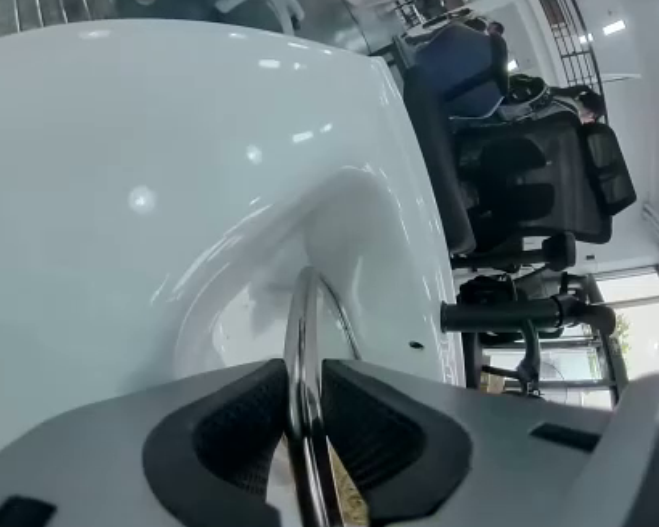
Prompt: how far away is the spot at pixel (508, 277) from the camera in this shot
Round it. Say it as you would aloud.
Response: forty-two inches

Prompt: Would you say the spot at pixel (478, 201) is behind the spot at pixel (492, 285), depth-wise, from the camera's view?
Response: no

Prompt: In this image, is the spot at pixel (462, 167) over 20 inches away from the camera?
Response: yes

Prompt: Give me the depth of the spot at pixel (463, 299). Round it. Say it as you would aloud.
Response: forty-nine inches

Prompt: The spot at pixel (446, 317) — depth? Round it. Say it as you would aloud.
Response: thirteen inches

